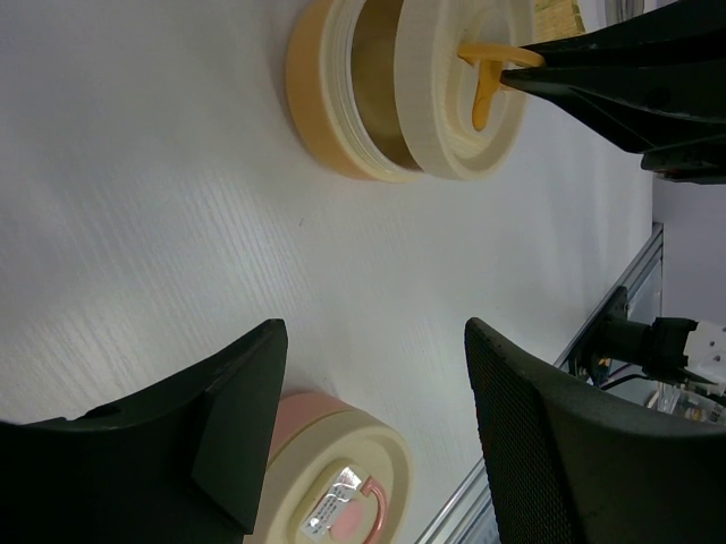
Which of the spot at pixel (200, 442) and the spot at pixel (535, 226) is at the front, depth-wise?

the spot at pixel (200, 442)

Range to the spot at pixel (87, 390)?

21.0 centimeters

What distance separates the spot at pixel (111, 414) from the spot at pixel (535, 226)?

48.4 centimeters

please estimate depth for the spot at pixel (186, 405)

7.7 centimeters

What's the range from the camera to the spot at pixel (638, 178)?

70.8 centimeters

Is the separation between the spot at pixel (111, 414) and the camera under 3 centimeters? (Y/N)

N

depth from camera for the spot at pixel (45, 24)

17.8 centimeters

Distance from the spot at pixel (45, 24) to the spot at pixel (87, 390)?

16.0 centimeters

